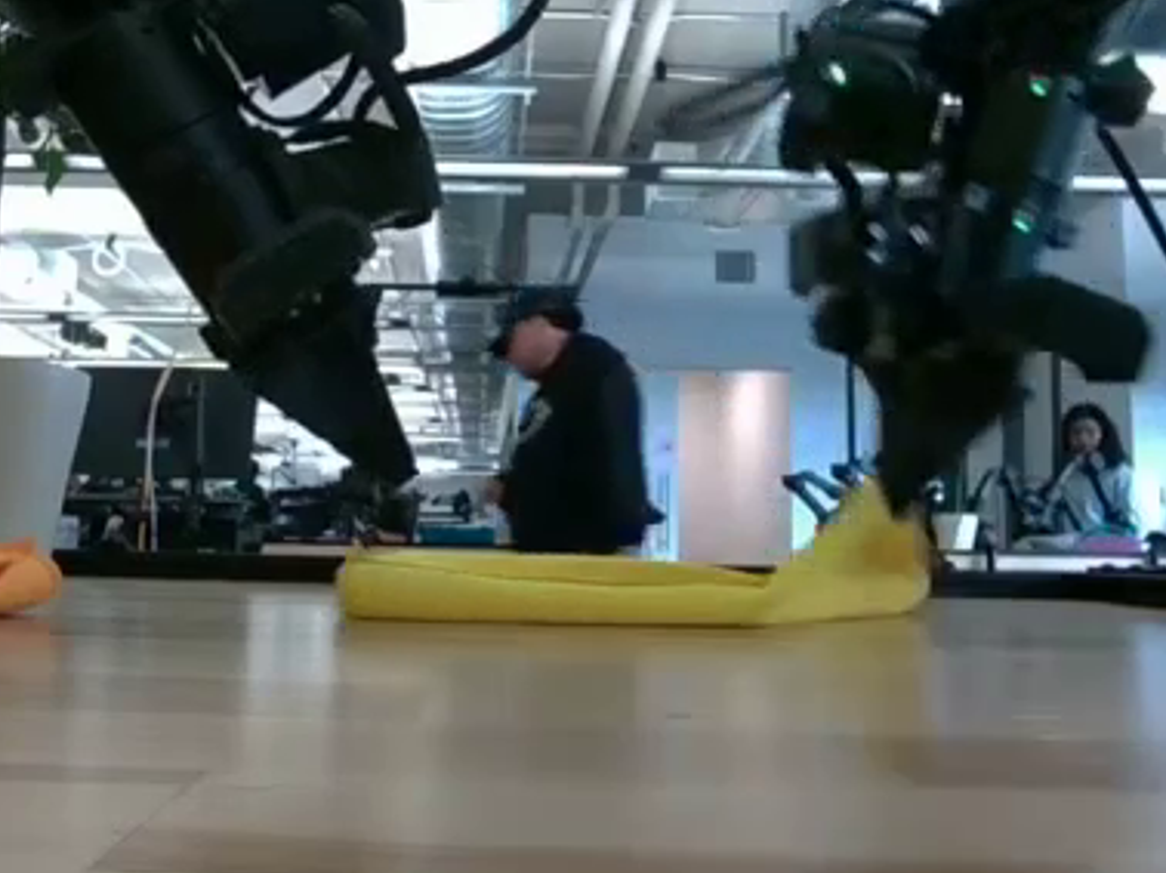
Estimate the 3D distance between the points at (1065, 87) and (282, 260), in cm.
34.8
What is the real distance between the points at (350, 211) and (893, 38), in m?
0.306
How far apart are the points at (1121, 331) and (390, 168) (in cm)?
28.1
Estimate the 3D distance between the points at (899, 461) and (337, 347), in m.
0.257
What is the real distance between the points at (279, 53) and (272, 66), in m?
0.007
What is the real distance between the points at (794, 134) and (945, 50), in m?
0.076
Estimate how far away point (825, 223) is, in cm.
43.3
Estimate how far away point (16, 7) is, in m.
0.393
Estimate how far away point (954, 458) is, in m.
0.453
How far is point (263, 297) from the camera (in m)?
0.318
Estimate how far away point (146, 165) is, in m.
0.379
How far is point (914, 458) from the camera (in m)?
0.453
